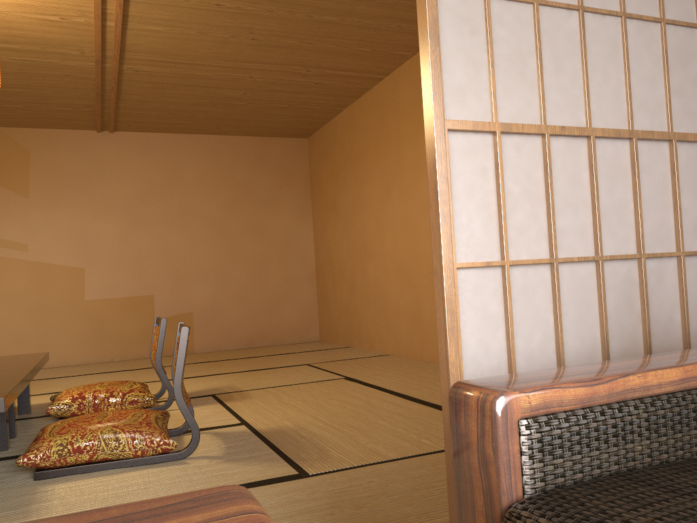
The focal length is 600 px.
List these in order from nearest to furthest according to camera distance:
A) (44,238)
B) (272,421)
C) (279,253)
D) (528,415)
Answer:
(528,415), (272,421), (44,238), (279,253)

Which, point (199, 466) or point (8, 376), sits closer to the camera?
point (199, 466)

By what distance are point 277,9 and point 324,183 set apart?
311 cm

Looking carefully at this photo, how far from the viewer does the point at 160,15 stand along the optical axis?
3933 mm

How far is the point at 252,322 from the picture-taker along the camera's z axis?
7086mm

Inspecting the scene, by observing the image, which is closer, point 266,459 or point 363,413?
point 266,459

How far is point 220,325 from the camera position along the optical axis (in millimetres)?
6945

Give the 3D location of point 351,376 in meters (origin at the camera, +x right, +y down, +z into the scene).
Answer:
(0.02, 0.76, 4.42)

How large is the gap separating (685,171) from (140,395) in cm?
333

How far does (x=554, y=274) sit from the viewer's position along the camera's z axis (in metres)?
1.35

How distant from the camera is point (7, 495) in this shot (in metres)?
2.16

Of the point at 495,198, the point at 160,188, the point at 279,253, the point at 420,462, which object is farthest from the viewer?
the point at 279,253

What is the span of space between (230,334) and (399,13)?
163 inches

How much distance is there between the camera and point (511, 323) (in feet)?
4.26

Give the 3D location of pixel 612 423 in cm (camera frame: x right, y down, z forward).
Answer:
(37, 21, 85)

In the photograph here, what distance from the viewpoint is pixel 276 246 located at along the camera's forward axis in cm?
723

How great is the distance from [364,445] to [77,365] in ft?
15.7

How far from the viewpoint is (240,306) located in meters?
7.04

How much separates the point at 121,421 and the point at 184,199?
463cm

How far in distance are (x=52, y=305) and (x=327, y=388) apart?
3.77m

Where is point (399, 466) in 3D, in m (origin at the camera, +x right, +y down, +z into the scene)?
(0.19, 0.71, 2.22)

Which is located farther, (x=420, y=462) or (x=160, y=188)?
(x=160, y=188)

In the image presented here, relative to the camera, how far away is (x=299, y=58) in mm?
4813
